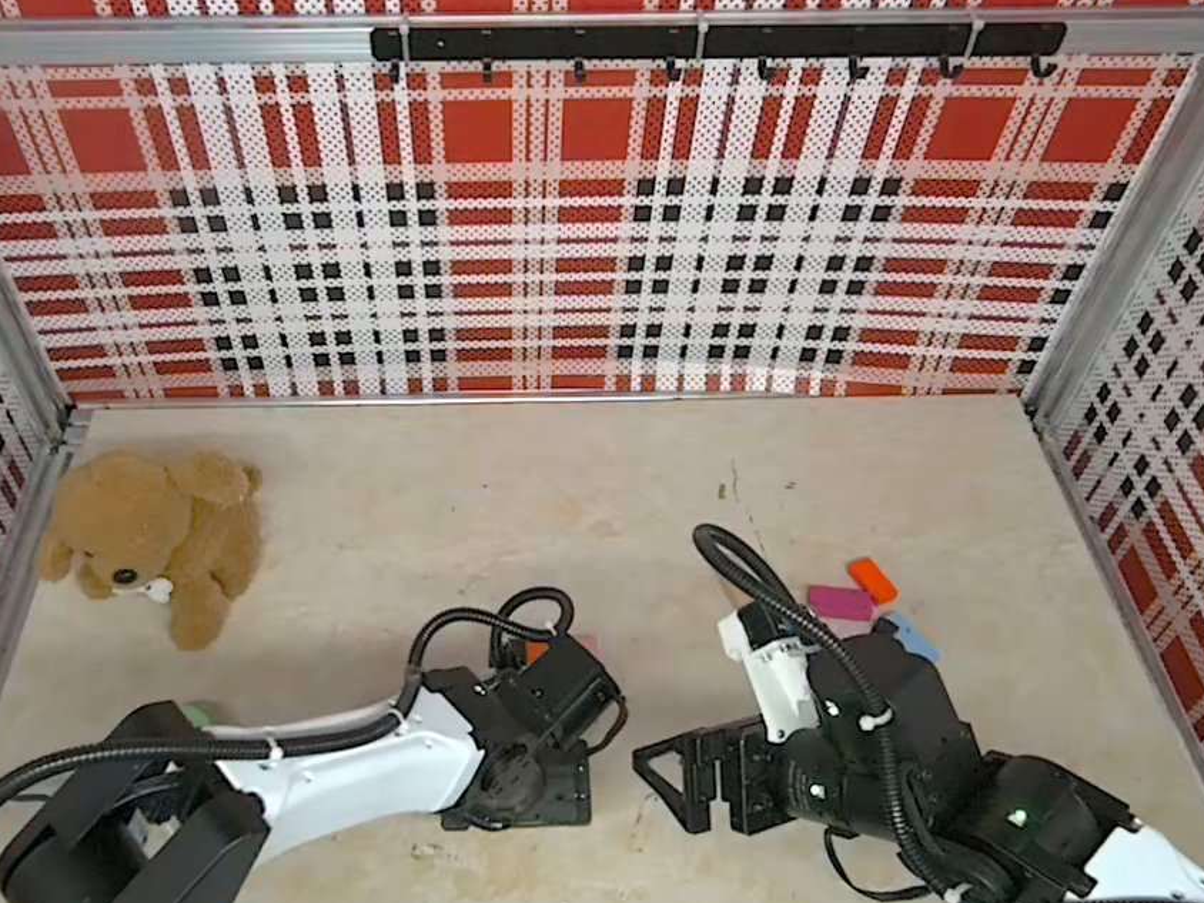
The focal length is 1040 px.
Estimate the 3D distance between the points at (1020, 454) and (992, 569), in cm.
21.3
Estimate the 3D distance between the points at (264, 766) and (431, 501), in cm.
64.2
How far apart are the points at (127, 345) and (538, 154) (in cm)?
52.8
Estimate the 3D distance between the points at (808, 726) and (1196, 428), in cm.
59.9
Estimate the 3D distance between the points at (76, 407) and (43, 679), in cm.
39.4
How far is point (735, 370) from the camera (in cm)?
127.4
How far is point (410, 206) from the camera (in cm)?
107.8
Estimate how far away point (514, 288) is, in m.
1.166
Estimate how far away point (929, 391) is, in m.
1.253
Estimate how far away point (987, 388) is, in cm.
125.2
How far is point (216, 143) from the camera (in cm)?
101.1
